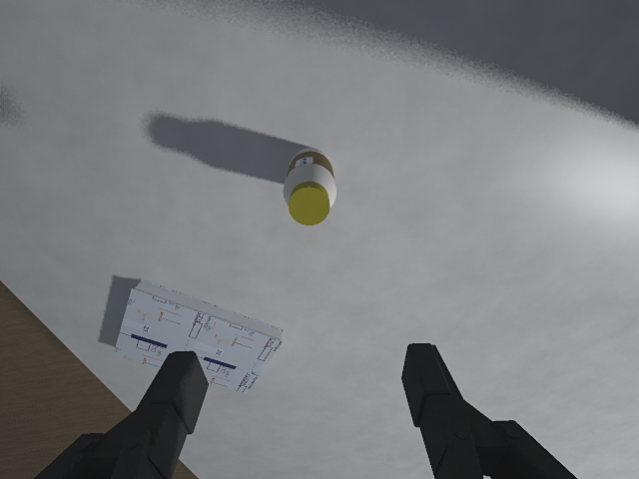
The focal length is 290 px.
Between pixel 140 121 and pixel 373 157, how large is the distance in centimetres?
22.1

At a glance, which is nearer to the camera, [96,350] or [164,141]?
[164,141]

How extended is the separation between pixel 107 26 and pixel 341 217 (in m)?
0.256

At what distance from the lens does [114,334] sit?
401 millimetres

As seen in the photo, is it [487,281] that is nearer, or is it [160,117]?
[160,117]

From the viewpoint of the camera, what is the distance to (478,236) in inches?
12.92

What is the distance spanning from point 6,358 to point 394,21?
2624 mm

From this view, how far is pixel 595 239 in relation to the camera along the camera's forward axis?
0.333m

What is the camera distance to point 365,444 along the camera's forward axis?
22.08 inches

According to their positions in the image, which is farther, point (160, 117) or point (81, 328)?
point (81, 328)

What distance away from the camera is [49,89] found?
0.249m

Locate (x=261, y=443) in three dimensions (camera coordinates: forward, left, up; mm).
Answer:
(554, 113, -395)

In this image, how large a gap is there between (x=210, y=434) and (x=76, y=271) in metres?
0.387

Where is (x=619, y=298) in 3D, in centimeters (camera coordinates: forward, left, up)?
(37.9, -39.6, -7.9)

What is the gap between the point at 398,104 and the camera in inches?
10.17

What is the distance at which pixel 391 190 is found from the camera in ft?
0.981

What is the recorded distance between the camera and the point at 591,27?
9.13 inches
